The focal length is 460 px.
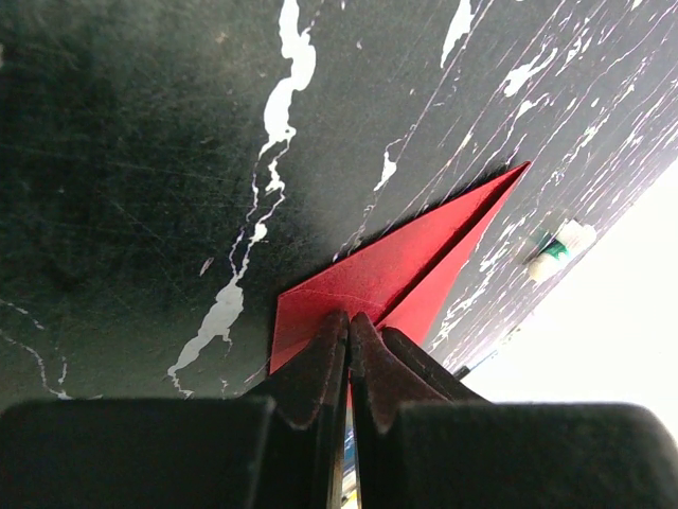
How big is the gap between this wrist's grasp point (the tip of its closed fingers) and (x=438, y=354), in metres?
0.249

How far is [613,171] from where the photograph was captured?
330 millimetres

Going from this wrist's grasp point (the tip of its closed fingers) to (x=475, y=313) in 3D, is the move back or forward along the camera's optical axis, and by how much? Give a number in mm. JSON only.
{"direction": "forward", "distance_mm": 202}

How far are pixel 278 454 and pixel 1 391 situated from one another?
0.199 ft

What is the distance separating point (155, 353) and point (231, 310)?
0.018 m

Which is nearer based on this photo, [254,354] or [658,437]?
[658,437]

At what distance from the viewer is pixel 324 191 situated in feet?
0.317

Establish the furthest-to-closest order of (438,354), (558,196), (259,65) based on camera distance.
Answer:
(438,354), (558,196), (259,65)

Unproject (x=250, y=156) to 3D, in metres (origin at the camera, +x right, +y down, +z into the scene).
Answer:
(-0.014, -0.016, 0.075)

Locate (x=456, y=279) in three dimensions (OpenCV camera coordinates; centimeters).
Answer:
(6.0, 1.3, 23.1)

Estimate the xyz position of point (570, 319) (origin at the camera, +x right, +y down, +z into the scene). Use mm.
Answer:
(403, 113, 779)

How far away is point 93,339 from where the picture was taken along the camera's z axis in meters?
0.081

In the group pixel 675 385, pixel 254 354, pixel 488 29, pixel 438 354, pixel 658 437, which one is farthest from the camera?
pixel 675 385

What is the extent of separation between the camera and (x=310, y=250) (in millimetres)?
110

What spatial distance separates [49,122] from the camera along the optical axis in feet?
0.167

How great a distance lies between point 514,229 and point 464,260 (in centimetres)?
5.2

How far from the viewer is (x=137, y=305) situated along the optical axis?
82mm

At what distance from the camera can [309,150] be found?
0.084 meters

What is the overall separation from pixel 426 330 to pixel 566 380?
68.2cm

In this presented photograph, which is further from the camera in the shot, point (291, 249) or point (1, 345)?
point (291, 249)

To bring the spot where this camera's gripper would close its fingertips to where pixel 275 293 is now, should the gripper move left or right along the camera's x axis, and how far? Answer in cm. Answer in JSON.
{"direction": "left", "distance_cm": 1.8}

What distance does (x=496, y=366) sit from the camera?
0.893m

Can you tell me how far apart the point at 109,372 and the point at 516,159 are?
0.144m

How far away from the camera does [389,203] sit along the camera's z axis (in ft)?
0.396

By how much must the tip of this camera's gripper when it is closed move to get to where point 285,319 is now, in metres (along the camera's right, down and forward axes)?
(-0.017, -0.001, -0.024)

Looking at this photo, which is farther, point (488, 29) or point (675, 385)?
point (675, 385)
